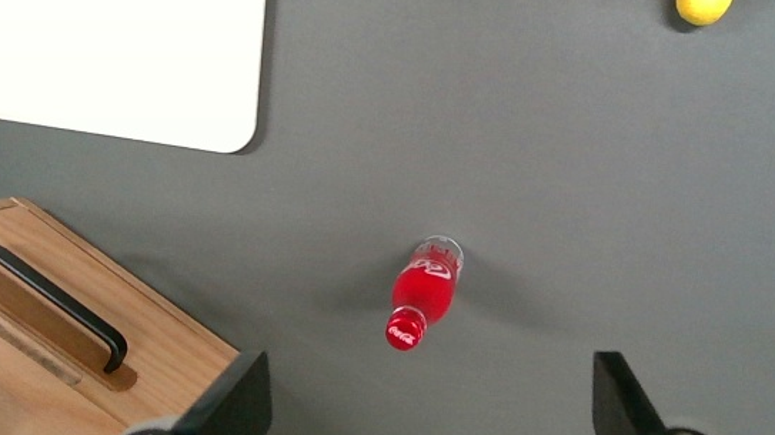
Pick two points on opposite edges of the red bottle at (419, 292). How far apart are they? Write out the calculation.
True size ≈ 5.2 cm
Endpoints: (394, 284), (451, 302)
Size in pixels = sqrt((451 - 394)^2 + (302 - 284)^2) = 60 px
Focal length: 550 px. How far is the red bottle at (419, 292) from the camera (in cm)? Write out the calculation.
Depth = focal length * true size / size in pixels = 550 * 5.2 / 60 = 47.7 cm
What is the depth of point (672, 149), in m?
0.559
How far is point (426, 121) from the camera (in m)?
0.576
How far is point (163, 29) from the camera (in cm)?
58.3
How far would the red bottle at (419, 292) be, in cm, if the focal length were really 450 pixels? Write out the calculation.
Depth = focal length * true size / size in pixels = 450 * 5.2 / 60 = 39.0 cm
